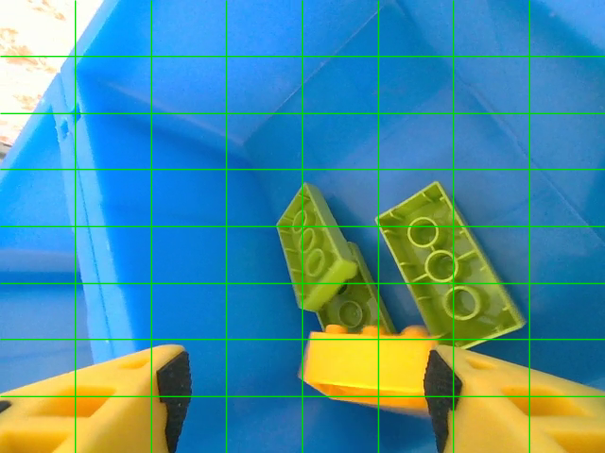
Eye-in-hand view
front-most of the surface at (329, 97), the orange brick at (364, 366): The orange brick at (364, 366).
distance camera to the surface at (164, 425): 78 millimeters.
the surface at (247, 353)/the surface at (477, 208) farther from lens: The surface at (477, 208).
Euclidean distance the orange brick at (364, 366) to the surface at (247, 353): 45 millimeters.
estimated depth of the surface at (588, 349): 137 millimeters.
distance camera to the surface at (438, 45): 181 millimeters.
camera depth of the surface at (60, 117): 166 millimeters.
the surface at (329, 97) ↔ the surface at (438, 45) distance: 65 millimeters.
